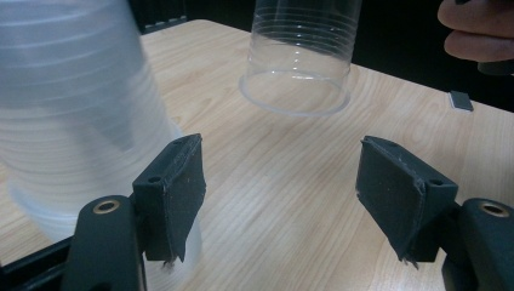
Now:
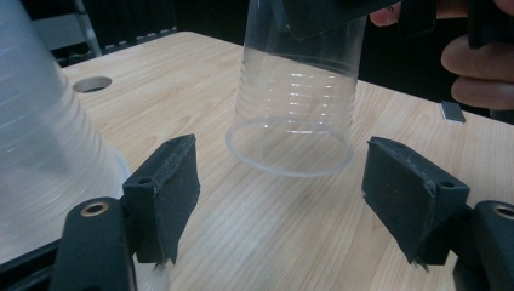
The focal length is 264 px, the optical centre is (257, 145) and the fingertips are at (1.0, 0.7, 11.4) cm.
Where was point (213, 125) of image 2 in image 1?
[234, 107]
